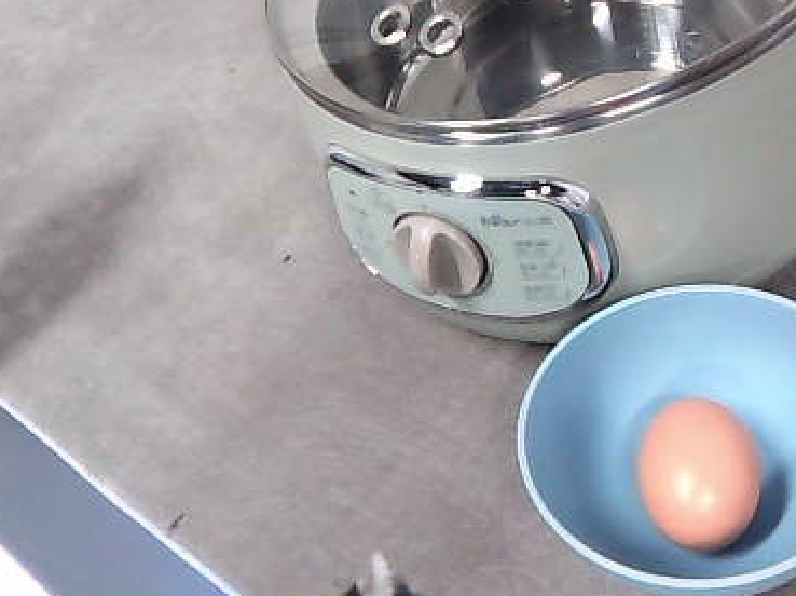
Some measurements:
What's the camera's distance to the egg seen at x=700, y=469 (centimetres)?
34.3 centimetres
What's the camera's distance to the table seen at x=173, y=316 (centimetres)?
52.0 centimetres
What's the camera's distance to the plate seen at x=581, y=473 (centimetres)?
37.1 centimetres
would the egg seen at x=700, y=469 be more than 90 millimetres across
nope
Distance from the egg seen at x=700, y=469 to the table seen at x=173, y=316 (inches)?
11.6 inches
